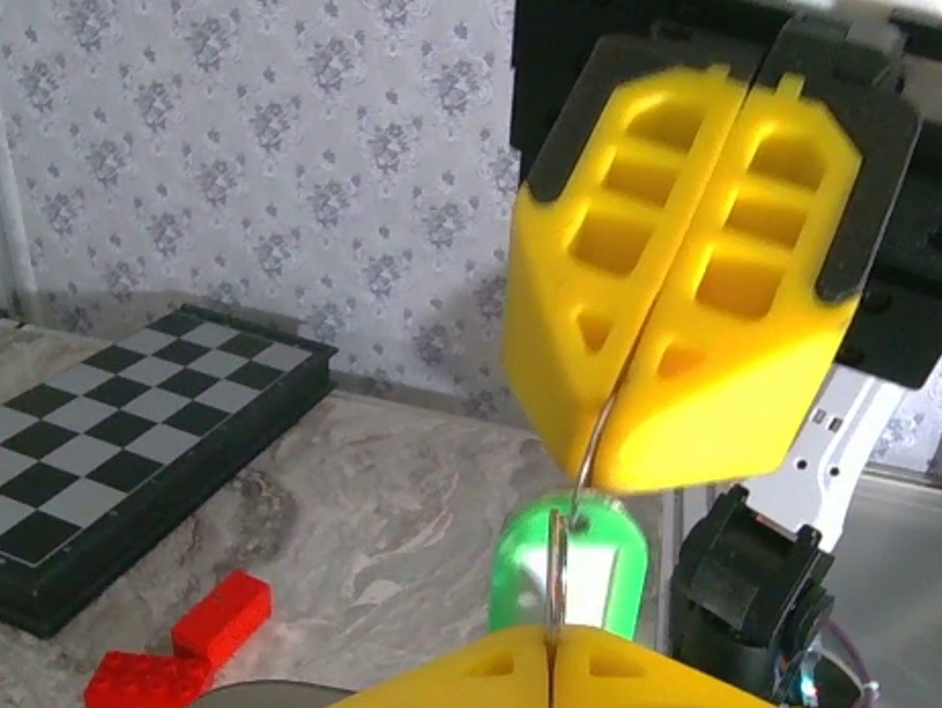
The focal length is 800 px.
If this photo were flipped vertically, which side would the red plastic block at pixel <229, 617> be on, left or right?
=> Left.
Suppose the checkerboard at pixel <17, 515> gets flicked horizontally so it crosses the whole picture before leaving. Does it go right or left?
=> Right.
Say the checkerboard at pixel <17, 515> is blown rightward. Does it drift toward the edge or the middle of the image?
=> The middle.
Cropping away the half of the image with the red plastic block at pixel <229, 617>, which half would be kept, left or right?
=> Right.
